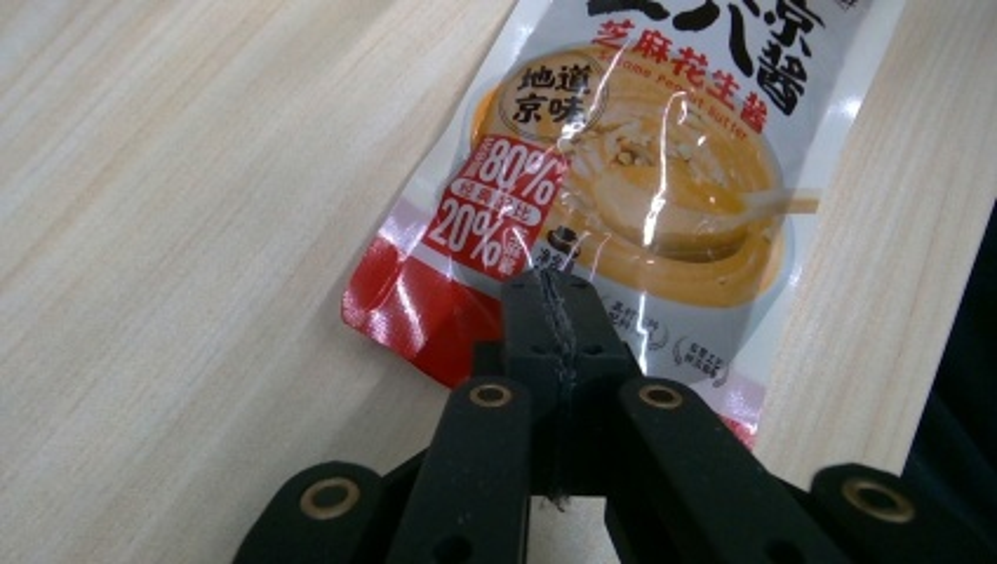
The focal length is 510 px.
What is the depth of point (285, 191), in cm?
11.9
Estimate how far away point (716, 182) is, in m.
0.116
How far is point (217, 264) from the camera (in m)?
0.113
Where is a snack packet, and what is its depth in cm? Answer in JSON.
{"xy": [629, 165], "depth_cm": 11.2}
